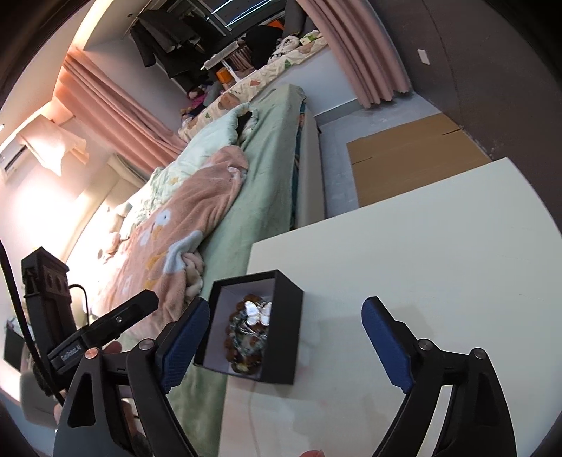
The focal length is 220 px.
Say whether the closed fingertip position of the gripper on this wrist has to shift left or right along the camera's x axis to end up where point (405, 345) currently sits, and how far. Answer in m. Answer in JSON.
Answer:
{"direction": "right", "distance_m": 0.046}

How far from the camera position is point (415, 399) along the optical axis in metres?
0.043

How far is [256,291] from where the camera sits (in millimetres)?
264

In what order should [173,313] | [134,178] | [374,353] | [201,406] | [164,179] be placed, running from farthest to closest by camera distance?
[134,178] → [164,179] → [173,313] → [201,406] → [374,353]

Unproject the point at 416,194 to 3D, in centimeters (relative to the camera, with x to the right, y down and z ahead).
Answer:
(17.0, -6.1, 23.5)

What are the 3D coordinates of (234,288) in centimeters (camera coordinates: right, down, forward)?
(-6.4, 6.0, 27.1)

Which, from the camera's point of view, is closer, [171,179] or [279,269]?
[279,269]

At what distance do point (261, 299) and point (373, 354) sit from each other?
5.65 inches

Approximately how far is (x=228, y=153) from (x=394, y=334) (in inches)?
25.56

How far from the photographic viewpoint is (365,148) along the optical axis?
106.6cm

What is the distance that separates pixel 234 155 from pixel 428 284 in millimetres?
593

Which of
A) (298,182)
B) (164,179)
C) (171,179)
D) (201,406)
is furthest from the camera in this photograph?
(164,179)

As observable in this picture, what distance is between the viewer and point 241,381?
0.227 metres

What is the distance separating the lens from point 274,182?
0.528m

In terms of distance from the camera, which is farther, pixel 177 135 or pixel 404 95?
pixel 177 135

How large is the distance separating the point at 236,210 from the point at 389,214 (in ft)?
1.141

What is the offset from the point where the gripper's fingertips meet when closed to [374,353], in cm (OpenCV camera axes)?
(8.4, 6.8, 4.3)

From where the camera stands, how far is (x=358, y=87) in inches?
43.29

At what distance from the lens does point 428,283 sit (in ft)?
0.578

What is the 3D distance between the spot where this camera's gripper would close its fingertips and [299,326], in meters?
0.120

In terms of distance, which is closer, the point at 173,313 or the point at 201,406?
the point at 201,406

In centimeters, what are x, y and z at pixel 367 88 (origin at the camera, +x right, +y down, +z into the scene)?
(55.8, -102.6, 110.0)

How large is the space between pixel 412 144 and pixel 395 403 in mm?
1119

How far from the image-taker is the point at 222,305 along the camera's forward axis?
0.268 meters

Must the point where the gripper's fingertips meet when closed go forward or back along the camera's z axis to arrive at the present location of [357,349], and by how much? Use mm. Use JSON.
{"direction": "forward", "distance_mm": 55}

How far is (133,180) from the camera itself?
1.884 m

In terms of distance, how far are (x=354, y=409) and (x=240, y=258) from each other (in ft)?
0.980
